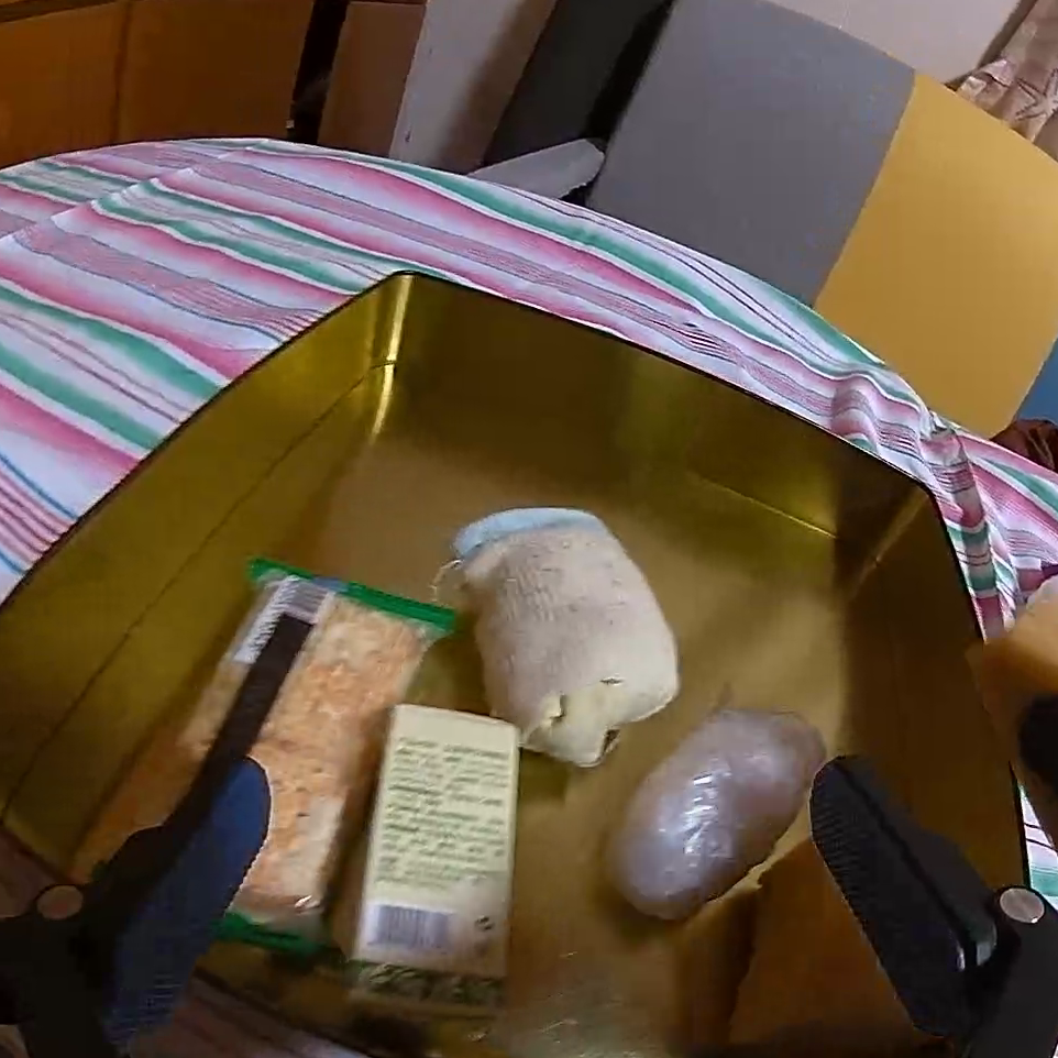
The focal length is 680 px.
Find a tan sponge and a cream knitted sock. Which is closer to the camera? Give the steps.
Tan sponge: at (806, 959), depth ≈ 12.8 cm
Cream knitted sock: at (569, 635), depth ≈ 17.3 cm
Compare the depths: 12.8 < 17.3
Closer to the camera: tan sponge
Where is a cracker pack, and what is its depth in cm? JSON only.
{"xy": [333, 706], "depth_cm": 15.7}
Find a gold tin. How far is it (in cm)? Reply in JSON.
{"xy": [124, 497], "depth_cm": 15.5}
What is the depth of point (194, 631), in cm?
18.8
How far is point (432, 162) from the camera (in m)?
1.223
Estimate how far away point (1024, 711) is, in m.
0.117
